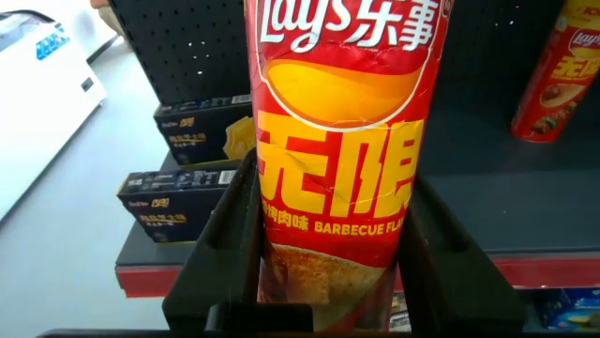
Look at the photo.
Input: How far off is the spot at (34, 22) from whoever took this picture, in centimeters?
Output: 201.5 cm
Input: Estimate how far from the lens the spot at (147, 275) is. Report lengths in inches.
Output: 15.7 in
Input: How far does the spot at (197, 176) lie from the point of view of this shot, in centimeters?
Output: 34.5 cm
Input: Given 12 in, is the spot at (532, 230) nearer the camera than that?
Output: No
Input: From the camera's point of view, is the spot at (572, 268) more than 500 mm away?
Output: No
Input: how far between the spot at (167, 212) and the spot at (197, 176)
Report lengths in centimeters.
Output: 6.1 cm
